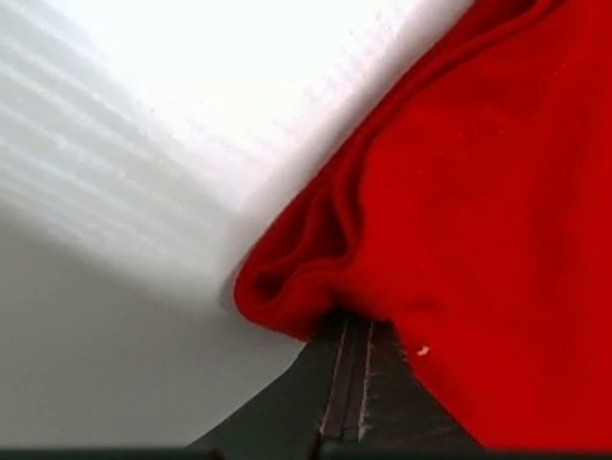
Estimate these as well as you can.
At what distance from the camera does pixel (473, 179) appear? I need it in inches. Roughly is fine.

6

Can you tell how far pixel (364, 315) is from the camera? I need it in inches. Roughly is fine.

5

Please give distance of pixel (364, 315) from pixel (511, 435). I need it in inches. Roughly is fine.

3

If you stretched a string from pixel (10, 81) straight to pixel (408, 115), how long would it be? I need it in inches. Roughly is fine.

3

Give the 3D distance separating pixel (473, 179) and pixel (100, 203). I need it in inches. Roughly is fine.

3

Pixel (10, 81) is how far from the camera? I need it in inches. Roughly is fine.

4

